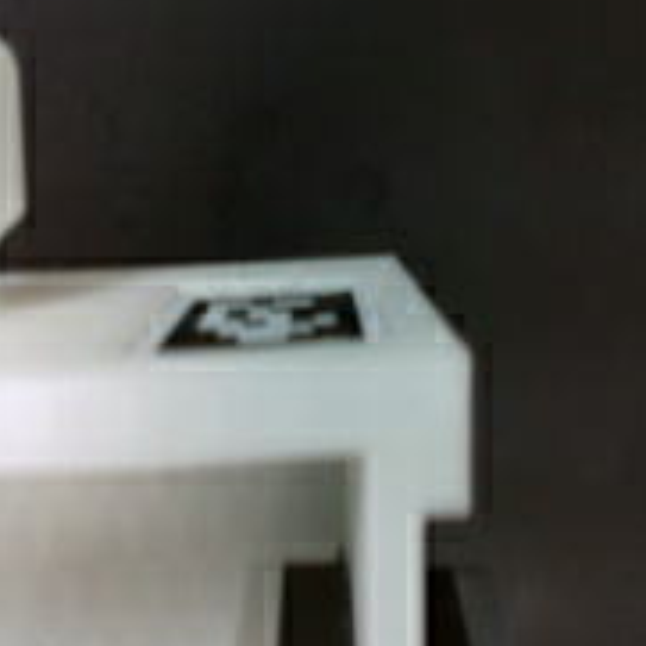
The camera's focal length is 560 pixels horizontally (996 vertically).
For the log: distance between the point at (465, 55) and the point at (480, 173), in inches?
0.6

For the log: distance between the point at (512, 476) and the point at (601, 497), in inches?
1.0

For the log: distance between the point at (91, 126) and the point at (640, 180), in inches?
5.1

So how far away from us is the point at (601, 497) in this picture, in inches?
5.8

How far is the point at (512, 476) from where the picture was taken, in inches?
5.7

What's the depth of the point at (465, 55) in this frame, in inches?
5.2

Let me know the depth of the point at (91, 126). [inches]
5.1

What's the distance to the point at (640, 180) from the camera position, in inches?
5.4

